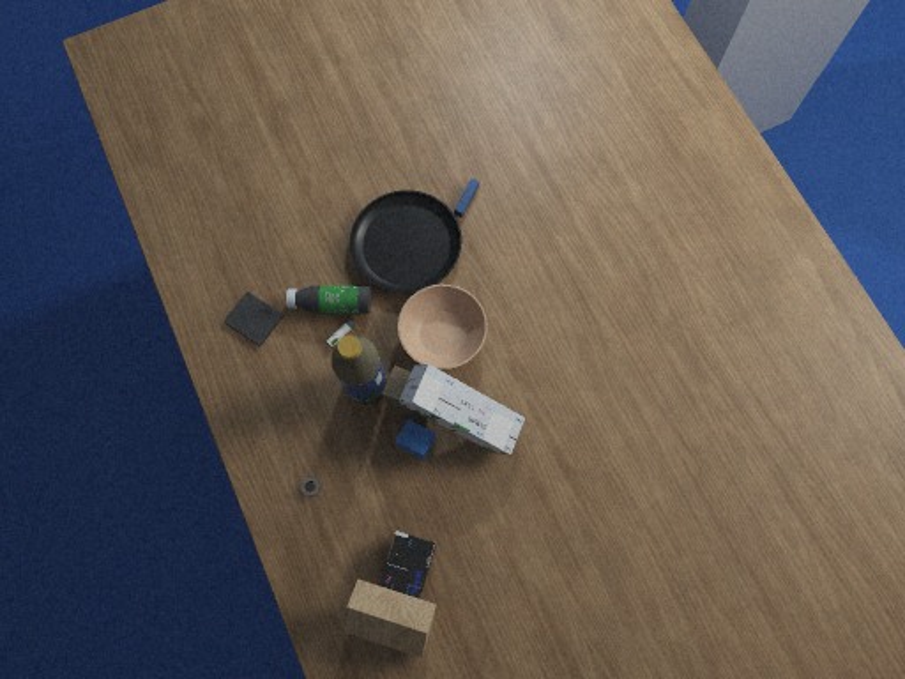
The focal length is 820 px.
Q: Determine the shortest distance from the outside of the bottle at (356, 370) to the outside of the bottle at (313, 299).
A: 7.5 centimetres
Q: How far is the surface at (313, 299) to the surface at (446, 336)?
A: 21.3 centimetres
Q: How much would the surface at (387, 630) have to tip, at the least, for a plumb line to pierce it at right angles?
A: 63 degrees
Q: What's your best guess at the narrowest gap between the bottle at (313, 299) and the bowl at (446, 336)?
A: 5.2 centimetres
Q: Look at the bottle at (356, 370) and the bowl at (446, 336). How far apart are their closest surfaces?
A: 4.2 centimetres
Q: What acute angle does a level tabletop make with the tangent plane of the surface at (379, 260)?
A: 1 degree
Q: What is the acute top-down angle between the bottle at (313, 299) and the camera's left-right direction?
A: 2 degrees
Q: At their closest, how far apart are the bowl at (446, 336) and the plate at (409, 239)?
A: 1.2 centimetres
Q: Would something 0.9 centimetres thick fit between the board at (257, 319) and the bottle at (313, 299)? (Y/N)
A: Y
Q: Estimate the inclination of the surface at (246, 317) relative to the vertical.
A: 89 degrees
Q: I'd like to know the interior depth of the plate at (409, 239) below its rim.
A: 1.6 centimetres
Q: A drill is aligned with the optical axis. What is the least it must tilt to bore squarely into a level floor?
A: 18 degrees
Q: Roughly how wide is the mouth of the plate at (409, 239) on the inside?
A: 17.4 centimetres
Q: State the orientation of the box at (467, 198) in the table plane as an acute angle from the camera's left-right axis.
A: 64 degrees
